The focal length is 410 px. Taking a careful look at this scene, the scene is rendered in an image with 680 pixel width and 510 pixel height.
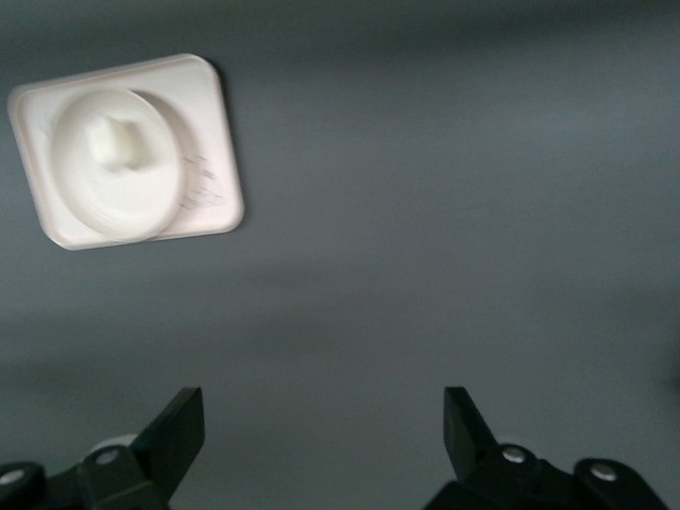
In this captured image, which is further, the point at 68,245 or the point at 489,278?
the point at 68,245

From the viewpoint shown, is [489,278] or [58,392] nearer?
[489,278]

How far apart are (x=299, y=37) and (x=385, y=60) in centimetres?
10.6

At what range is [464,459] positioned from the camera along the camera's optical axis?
121 mm

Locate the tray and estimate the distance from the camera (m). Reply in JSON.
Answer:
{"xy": [218, 138], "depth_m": 0.521}

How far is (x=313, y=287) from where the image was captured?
551mm

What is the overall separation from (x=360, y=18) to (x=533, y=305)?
40.0 centimetres

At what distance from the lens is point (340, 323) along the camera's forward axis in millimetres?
557

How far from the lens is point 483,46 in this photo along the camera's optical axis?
0.453m

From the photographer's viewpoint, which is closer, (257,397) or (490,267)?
(490,267)

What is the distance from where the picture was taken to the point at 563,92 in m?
0.451

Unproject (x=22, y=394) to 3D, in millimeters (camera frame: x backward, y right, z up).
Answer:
(-674, -529, -229)

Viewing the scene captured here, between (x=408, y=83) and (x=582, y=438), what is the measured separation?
50.9 centimetres

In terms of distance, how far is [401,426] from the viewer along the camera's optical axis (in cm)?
57.9

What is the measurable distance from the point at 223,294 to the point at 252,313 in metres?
0.048

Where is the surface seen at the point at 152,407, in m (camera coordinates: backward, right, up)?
(-0.638, -0.298, -0.236)

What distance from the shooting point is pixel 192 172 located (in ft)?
1.761

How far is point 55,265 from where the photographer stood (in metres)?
0.606
